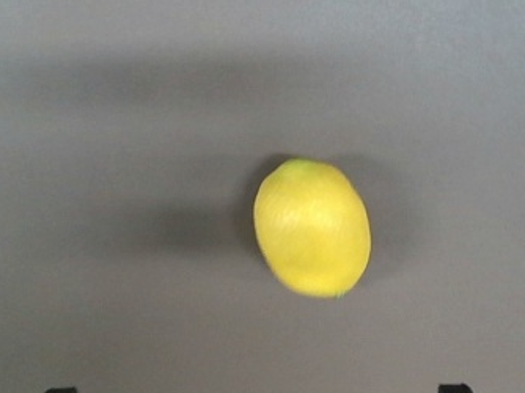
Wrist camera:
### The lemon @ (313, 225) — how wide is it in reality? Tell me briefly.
The breadth of the lemon @ (313, 225) is about 6.1 cm.

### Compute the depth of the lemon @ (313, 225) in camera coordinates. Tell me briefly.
The lemon @ (313, 225) is at a depth of 31.3 cm.

